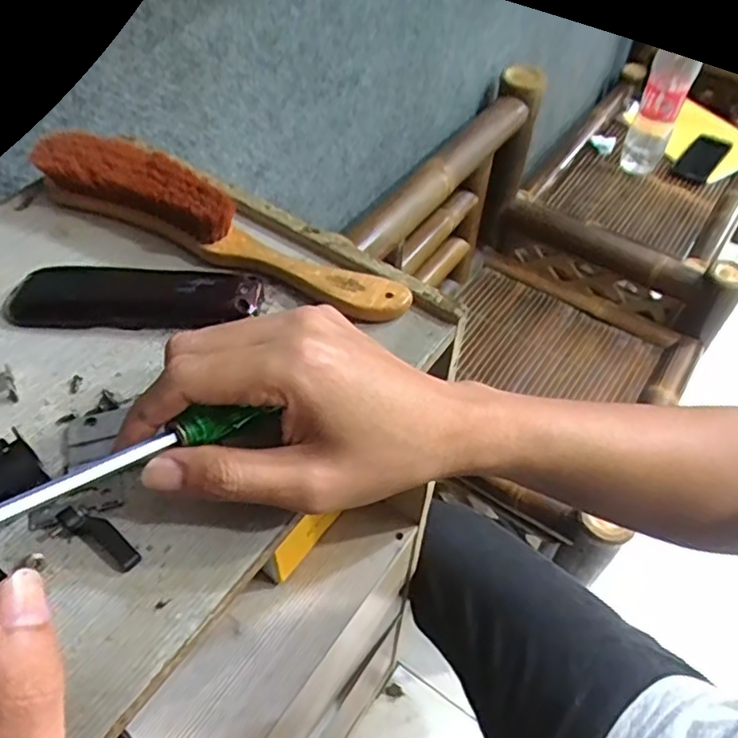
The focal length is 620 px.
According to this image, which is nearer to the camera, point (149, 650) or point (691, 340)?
point (149, 650)

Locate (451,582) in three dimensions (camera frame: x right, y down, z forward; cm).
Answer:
(8.5, 22.1, 64.4)

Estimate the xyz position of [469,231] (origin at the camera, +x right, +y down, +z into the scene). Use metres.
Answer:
(0.175, -0.240, 1.084)

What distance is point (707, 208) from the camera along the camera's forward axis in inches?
54.46

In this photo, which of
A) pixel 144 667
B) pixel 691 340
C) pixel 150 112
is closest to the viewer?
pixel 144 667

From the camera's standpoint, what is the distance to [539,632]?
1.933ft

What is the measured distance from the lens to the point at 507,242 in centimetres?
124.3

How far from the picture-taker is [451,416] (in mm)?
282

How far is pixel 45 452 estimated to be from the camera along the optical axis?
306 mm

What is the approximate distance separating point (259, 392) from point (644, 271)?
1066 millimetres

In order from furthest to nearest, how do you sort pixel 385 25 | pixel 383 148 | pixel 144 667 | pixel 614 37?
pixel 614 37 → pixel 383 148 → pixel 385 25 → pixel 144 667

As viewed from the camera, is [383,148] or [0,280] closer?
[0,280]

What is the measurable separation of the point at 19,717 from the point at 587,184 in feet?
5.453

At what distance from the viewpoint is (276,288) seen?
0.373m

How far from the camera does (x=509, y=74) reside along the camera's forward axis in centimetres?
99.8

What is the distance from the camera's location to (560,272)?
4.053 feet

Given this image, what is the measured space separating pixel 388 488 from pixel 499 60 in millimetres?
897

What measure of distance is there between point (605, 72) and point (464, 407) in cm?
132.5

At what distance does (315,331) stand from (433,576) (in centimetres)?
46.8

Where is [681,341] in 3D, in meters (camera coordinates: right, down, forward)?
(0.547, -0.049, 1.087)

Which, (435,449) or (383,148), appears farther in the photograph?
(383,148)

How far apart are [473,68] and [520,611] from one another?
75.3 cm

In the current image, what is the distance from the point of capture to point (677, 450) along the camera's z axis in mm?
336
